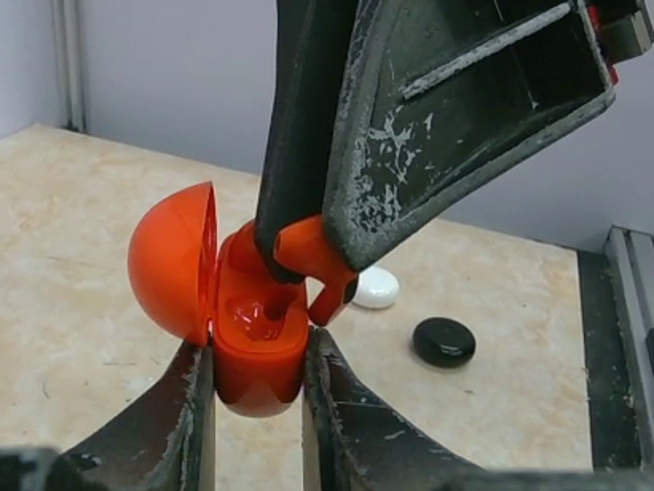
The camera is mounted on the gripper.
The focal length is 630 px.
### 7cm: is the black round disc at x=441, y=341 wider than that?
no

### Tell me how far into the scene the black round disc at x=441, y=341 sits, measured from the camera. No need to be exact.
48cm

